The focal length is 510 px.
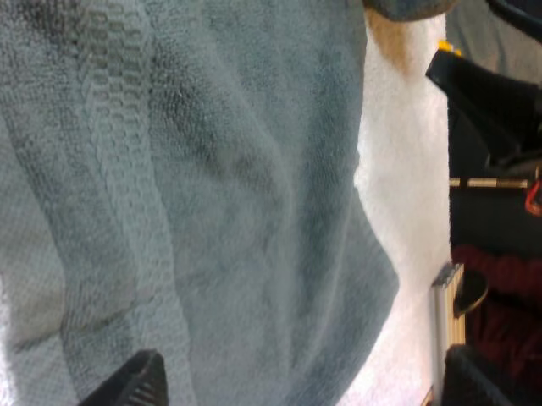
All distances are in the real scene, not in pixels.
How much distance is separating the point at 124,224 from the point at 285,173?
12.8 centimetres

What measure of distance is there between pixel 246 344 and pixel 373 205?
0.207 m

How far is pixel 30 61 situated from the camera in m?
0.174

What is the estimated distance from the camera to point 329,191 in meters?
0.355

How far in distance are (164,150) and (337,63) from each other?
183 millimetres

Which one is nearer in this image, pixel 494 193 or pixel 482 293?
pixel 482 293

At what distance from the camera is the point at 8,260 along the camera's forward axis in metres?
0.172

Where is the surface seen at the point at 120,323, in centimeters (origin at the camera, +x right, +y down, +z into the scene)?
(-6.7, 4.6, 21.5)

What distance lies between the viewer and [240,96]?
0.273 meters

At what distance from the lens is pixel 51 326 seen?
187 millimetres

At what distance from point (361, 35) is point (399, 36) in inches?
3.80

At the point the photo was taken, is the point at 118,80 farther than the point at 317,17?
No

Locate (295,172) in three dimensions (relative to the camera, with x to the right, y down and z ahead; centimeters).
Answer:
(0.8, -2.5, 32.8)

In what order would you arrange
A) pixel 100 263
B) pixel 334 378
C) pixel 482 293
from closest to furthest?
pixel 100 263, pixel 334 378, pixel 482 293

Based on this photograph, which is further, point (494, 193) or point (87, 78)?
point (494, 193)

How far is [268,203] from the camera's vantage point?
305 millimetres

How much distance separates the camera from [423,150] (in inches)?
23.01

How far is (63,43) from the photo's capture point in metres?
0.185

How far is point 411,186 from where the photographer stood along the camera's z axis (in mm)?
550

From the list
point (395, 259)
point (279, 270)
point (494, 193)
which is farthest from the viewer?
point (494, 193)

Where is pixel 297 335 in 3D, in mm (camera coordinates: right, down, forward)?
(10, 81, 340)

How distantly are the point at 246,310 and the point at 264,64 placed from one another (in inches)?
5.55

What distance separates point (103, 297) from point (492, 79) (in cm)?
24.9
